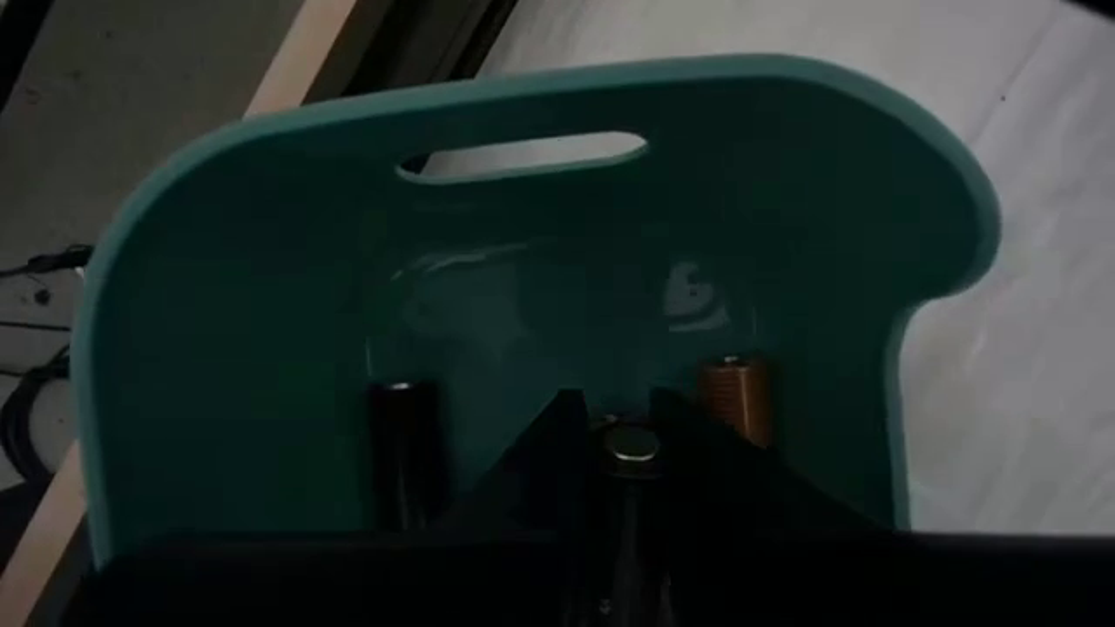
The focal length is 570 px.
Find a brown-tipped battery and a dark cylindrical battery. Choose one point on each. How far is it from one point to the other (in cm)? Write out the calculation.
Brown-tipped battery: pixel (734, 377), depth ≈ 10.5 cm
Dark cylindrical battery: pixel (408, 444), depth ≈ 10.9 cm
Gap in the image plane ≈ 6.3 cm
Depth gap = 10.9 - 10.5 = 0.4 cm
Straight-line distance = sqrt(gap in the image plane^2 + depth gap^2) = sqrt(6.3^2 + 0.4^2) = 6.3 cm
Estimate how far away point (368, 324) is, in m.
0.112
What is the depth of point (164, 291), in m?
0.073
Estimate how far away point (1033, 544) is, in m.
0.035
